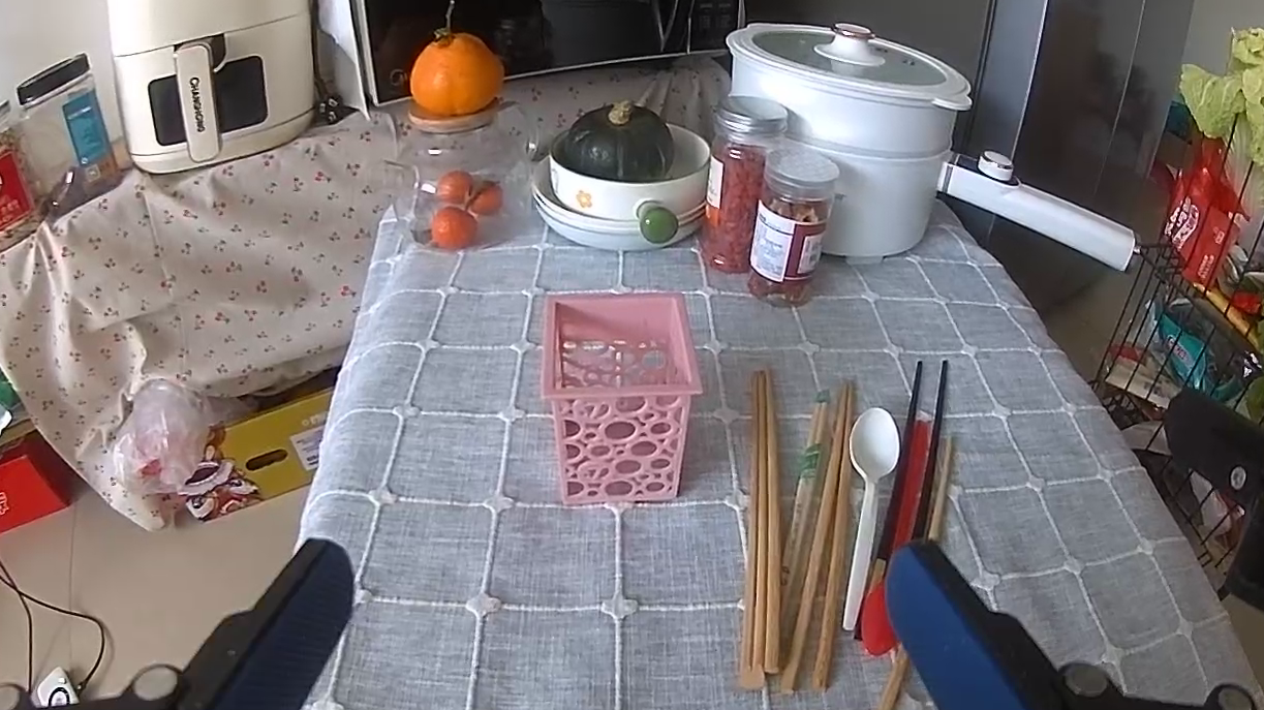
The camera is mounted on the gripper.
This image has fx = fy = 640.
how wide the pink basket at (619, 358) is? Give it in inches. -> Just about 2.7in.
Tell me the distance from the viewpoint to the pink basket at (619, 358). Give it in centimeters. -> The depth is 37.2cm.
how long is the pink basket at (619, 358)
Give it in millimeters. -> Around 115mm long.
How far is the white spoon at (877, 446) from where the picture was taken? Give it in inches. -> 15.2in.
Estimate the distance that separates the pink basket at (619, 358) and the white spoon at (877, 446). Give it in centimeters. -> About 17.7cm, straight-line.
